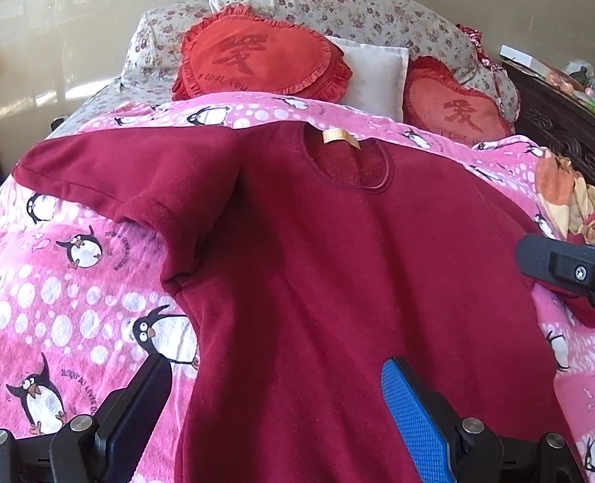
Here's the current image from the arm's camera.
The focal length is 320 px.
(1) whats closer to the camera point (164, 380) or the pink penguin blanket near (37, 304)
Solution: point (164, 380)
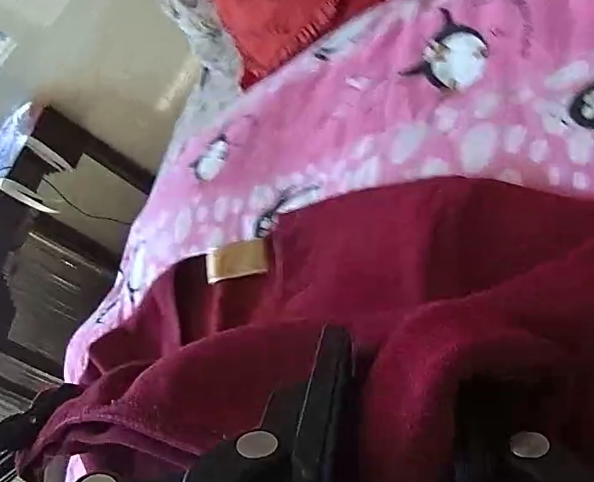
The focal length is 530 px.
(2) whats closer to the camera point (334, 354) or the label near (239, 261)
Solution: point (334, 354)
